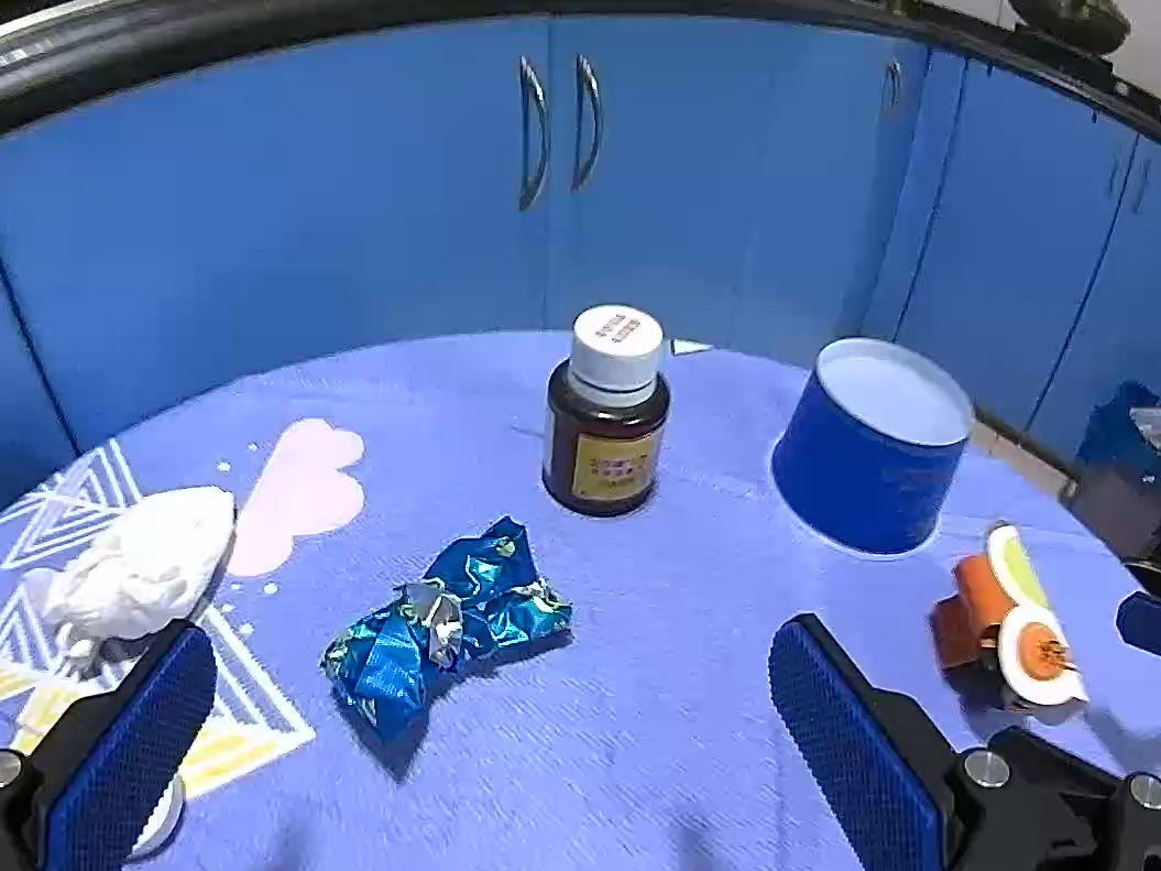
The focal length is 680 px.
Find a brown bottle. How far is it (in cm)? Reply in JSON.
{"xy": [606, 420], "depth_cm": 22.3}
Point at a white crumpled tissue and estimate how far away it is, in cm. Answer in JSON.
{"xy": [142, 574], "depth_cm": 19.5}
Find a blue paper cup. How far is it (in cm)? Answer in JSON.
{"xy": [874, 453], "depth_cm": 21.3}
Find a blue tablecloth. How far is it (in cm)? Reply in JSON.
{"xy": [494, 838], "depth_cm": 16.0}
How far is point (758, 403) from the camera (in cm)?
30.3
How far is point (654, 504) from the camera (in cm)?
25.4
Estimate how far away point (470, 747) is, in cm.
18.1
